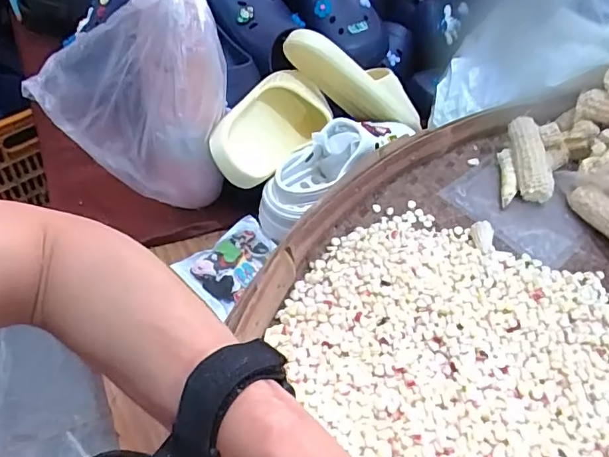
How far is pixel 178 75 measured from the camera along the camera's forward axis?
17.67 inches

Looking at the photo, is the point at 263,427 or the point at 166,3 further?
the point at 166,3

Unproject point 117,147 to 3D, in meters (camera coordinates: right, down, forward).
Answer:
(-0.205, -0.089, 0.536)

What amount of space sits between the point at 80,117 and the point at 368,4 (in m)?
0.477

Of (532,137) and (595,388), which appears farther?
(532,137)

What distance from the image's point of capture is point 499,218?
0.583 meters

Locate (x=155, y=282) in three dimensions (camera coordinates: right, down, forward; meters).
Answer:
(-0.075, 0.027, 0.247)

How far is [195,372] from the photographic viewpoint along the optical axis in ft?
0.696

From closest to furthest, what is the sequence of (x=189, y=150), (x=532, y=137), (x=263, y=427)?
1. (x=263, y=427)
2. (x=189, y=150)
3. (x=532, y=137)

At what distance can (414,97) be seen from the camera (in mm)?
764

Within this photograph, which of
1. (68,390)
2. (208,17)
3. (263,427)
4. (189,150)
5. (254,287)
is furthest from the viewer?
(68,390)

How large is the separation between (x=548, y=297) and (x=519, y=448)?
172mm

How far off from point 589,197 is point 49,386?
1.090 meters

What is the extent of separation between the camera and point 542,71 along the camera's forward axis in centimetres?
64.9

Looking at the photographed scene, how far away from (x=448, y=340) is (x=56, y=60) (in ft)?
1.531

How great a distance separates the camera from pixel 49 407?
1031mm

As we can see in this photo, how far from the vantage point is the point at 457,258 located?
523 mm

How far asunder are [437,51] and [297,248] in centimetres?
53.3

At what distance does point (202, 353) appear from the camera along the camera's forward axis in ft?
0.724

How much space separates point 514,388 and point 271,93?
1.479ft

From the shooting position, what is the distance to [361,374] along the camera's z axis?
0.429 meters

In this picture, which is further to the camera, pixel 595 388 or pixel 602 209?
pixel 602 209

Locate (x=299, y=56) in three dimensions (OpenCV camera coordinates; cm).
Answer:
(-0.7, -22.1, 62.9)
